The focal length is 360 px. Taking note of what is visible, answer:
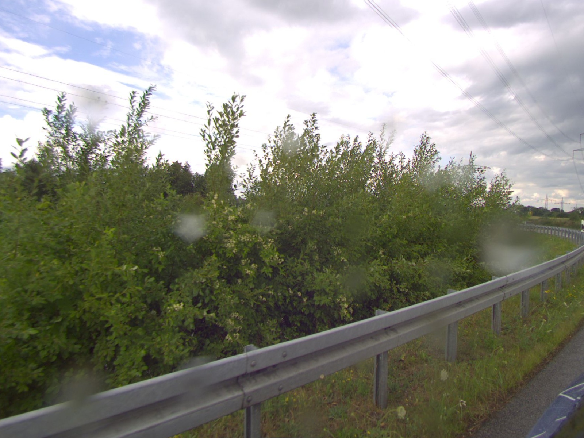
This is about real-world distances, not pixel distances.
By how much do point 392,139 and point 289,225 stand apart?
13.9 feet

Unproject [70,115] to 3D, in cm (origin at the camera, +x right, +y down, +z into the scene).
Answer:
(-388, -174, 620)

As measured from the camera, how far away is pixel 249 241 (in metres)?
4.34

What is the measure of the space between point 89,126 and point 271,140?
11.9 ft

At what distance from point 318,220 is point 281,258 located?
77cm

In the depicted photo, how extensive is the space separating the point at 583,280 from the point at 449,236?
3.19 m

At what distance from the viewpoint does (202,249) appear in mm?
4385

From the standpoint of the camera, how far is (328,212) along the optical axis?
5.13 meters

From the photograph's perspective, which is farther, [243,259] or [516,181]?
[516,181]

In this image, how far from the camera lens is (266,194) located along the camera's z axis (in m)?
5.07

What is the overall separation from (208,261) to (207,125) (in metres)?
1.56

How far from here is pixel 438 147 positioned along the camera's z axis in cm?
987

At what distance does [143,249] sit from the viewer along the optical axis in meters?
4.27

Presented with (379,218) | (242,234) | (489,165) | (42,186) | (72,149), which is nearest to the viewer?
(42,186)

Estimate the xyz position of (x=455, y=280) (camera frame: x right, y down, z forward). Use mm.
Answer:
(3783, 1372, 8528)

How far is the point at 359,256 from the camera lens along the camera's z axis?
6.21 metres

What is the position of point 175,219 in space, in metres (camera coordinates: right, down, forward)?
(-1.25, 0.00, 3.86)

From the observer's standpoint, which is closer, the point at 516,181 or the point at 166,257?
the point at 166,257

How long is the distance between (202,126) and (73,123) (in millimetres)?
2897

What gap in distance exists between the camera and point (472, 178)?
9.93 m

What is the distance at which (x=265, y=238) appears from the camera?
475 centimetres

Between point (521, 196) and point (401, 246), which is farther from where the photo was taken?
point (521, 196)

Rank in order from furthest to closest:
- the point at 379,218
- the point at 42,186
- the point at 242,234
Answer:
the point at 379,218, the point at 242,234, the point at 42,186
